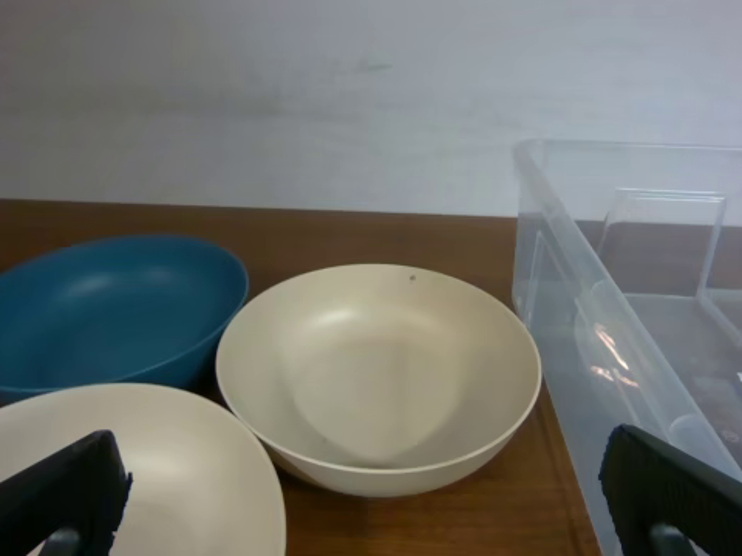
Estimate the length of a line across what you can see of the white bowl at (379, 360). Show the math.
Physical span ≈ 18.4 cm
Edge pixels: (218, 379), (540, 379)
Span in pixels = 540 - 218 = 322 px
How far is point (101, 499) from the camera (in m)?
0.087
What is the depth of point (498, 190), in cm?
60.3
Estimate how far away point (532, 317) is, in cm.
33.2
